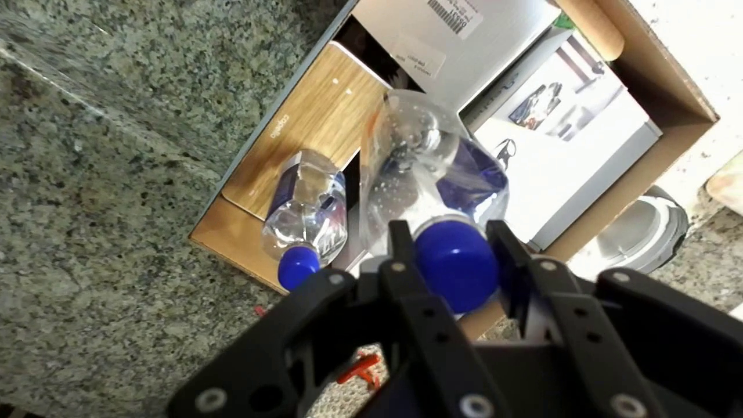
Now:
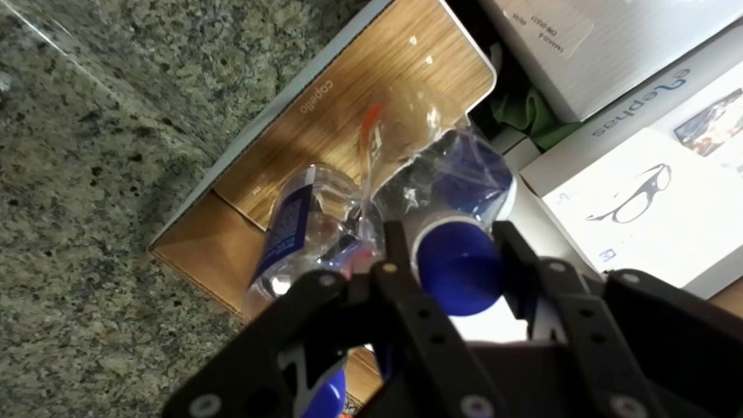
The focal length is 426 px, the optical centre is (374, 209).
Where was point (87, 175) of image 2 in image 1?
[139, 198]
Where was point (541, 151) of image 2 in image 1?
hidden
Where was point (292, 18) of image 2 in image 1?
[263, 62]
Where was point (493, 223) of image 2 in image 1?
moved
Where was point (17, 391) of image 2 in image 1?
[110, 358]
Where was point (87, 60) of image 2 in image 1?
[128, 122]
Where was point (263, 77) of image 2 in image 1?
[249, 108]
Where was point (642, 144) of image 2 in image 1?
[491, 128]
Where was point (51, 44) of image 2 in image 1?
[105, 116]
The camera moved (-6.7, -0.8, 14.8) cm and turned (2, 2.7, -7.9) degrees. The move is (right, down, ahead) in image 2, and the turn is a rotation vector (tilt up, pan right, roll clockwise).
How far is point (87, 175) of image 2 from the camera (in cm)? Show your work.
Same point in image 1: (139, 198)
Lens distortion: small
Corrected for the turn = (139, 198) rotated by (-2, -2.7, 7.9) degrees = (115, 178)
Shift in x = 115 - 87 = 28 px
Pixels from centre = 115 - 374 = -259 px
Depth = (focal length × move right - pixels from centre × move ahead) / shift = (426 × (-6.7) - (-259) × 14.8) / 28 = (-2854.2 - (-3833.2)) / 28 = 979 / 28 = 35.0 cm
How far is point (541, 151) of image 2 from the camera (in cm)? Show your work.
Same point in image 1: hidden, so can't triangulate
Depth ≈ 33.0 cm
